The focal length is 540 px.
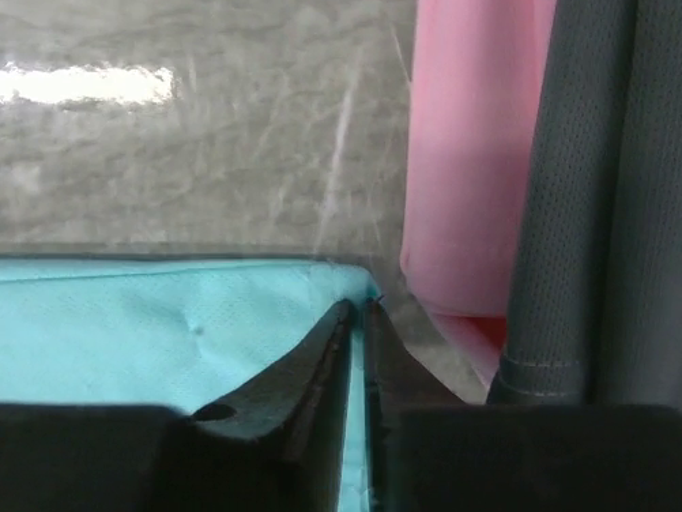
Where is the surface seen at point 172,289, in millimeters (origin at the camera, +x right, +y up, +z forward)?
(-47, -9, 152)

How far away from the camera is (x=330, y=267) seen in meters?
0.153

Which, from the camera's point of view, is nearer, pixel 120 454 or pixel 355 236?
pixel 120 454

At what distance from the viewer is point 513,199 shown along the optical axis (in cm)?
12.5

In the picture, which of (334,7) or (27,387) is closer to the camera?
(334,7)

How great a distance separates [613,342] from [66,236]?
0.139m

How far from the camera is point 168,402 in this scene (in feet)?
0.532

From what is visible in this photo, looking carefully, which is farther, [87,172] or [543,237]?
[87,172]

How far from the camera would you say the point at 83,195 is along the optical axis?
145mm

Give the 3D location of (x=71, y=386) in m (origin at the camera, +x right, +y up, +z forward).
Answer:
(-0.078, -0.038, 0.160)

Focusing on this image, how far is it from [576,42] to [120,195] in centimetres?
11.6

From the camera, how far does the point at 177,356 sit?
157 mm

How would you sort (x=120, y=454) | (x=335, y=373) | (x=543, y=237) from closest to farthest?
1. (x=120, y=454)
2. (x=543, y=237)
3. (x=335, y=373)

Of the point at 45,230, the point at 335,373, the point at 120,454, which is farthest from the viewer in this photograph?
the point at 45,230

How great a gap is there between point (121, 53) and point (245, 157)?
3.8 cm

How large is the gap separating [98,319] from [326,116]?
84mm

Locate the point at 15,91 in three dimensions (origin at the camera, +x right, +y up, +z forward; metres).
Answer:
(-0.080, 0.041, 0.136)

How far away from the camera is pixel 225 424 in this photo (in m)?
0.072

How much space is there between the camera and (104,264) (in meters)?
0.151

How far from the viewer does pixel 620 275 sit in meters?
0.103

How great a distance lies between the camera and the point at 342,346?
0.137 meters

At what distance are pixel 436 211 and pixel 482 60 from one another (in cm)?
3.7

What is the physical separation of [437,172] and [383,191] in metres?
0.022
